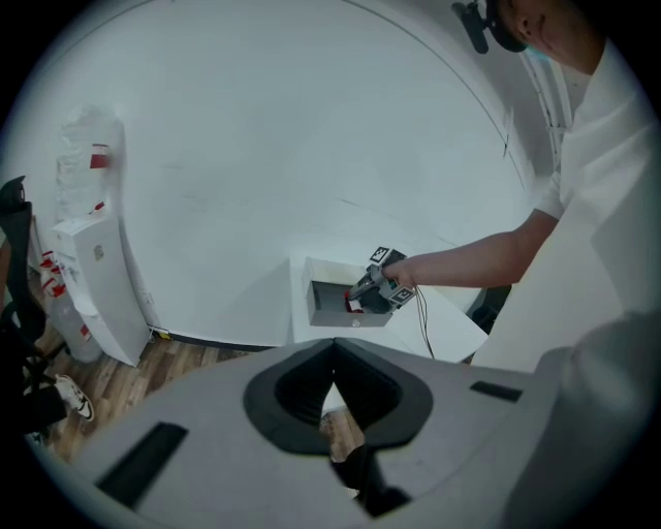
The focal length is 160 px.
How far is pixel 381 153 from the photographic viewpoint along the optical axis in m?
0.578

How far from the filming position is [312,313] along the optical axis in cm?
36.5

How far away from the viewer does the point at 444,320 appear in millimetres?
563

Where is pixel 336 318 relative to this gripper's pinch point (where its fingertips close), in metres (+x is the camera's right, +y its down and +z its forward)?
(0.005, 0.084, 0.268)

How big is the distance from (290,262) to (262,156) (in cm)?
42.9

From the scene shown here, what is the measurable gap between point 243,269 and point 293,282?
0.303 metres

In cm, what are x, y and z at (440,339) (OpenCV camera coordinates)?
(38.0, 26.2, 44.6)

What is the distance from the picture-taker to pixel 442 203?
77.3cm

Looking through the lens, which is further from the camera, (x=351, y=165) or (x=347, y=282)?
(x=351, y=165)

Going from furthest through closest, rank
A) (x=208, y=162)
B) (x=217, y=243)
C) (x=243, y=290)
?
(x=243, y=290) > (x=217, y=243) > (x=208, y=162)

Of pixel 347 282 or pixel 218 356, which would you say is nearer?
pixel 347 282

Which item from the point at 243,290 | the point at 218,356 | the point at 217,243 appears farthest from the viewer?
the point at 218,356

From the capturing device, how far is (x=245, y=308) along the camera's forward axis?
0.745 meters

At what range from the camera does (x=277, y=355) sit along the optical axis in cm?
7.8

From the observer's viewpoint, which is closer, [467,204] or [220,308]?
[220,308]

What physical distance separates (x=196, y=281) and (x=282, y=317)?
19.07 inches

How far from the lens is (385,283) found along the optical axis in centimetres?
37.5

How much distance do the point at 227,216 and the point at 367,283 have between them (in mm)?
575

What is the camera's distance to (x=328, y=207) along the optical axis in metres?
0.635

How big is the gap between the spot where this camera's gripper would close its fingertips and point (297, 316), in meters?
0.307

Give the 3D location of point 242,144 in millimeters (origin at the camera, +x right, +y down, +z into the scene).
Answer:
(-321, -435, 437)

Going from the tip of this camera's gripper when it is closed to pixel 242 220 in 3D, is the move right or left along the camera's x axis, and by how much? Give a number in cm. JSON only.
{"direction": "left", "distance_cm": 36.3}

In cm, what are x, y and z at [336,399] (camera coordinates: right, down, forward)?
(0.9, 23.9, 22.4)

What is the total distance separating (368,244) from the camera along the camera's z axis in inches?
30.13

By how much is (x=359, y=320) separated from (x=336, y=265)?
0.777 feet

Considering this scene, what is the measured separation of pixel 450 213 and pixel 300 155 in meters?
0.932

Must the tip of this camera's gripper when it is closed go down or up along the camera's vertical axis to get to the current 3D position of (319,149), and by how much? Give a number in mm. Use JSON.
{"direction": "up", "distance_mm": 496}
